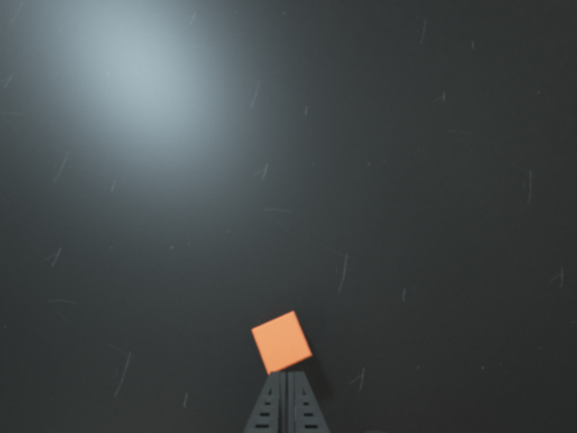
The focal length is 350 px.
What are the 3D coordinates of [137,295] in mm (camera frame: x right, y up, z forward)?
(-115, -60, 269)

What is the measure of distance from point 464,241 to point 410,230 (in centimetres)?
4.4

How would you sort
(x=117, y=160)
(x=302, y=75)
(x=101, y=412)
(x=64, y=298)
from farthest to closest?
(x=302, y=75)
(x=117, y=160)
(x=64, y=298)
(x=101, y=412)

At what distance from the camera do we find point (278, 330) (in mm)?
234

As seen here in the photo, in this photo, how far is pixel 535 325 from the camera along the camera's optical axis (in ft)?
0.875

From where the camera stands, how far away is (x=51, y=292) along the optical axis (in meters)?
0.269

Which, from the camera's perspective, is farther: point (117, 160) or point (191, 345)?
point (117, 160)

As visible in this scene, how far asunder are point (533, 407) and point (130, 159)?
36.1 cm

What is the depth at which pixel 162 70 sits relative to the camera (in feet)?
1.072

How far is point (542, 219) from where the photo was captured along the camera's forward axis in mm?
291

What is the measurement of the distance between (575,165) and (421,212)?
0.144 metres

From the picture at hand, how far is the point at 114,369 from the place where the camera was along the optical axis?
0.254 meters

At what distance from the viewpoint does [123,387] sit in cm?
25.1

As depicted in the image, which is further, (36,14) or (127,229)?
(36,14)

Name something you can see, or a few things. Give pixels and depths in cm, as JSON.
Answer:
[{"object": "block", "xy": [281, 343], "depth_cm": 23.2}]

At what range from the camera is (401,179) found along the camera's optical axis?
29.9 cm

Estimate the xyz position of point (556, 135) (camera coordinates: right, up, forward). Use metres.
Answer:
(0.237, 0.071, 0.313)

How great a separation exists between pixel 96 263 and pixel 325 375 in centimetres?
19.3
